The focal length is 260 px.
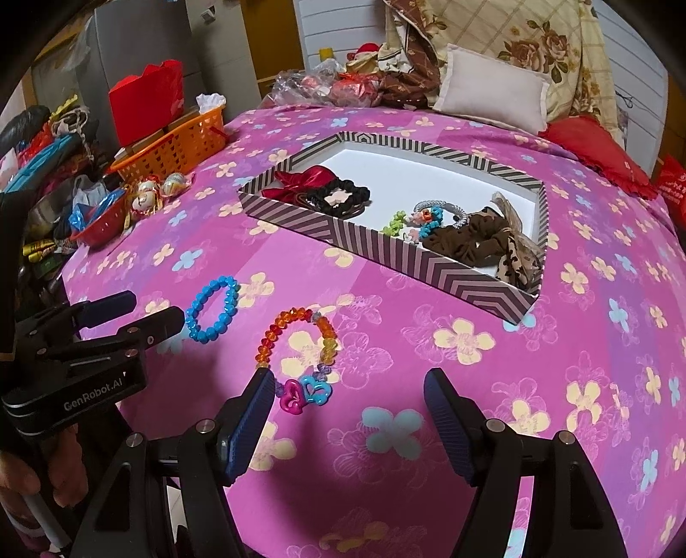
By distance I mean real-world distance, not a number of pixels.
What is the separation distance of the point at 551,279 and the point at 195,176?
1.958 feet

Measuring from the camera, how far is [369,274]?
225mm

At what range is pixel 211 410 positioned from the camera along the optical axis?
16.4cm

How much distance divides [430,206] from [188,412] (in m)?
0.308

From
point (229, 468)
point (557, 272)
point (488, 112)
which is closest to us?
point (229, 468)

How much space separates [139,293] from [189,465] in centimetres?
29.4

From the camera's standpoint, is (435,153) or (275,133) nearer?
(435,153)

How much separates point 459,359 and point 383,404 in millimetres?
62

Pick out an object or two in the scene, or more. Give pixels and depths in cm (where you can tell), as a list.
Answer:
- rainbow bead bracelet [298, 348]
- striped tray [428, 264]: 19.0 cm
- blue bead bracelet [212, 309]

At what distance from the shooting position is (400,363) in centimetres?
17.4

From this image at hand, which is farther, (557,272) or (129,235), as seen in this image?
(129,235)

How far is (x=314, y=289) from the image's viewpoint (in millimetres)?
221

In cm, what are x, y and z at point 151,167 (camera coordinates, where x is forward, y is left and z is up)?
(38.8, 40.5, 28.8)

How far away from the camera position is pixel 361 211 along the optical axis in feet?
0.912

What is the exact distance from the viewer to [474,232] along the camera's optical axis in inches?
8.62

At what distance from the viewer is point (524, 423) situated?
0.134 metres

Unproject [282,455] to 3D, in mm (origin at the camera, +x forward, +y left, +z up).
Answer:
(144, 39, -94)

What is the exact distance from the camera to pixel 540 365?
0.155 metres
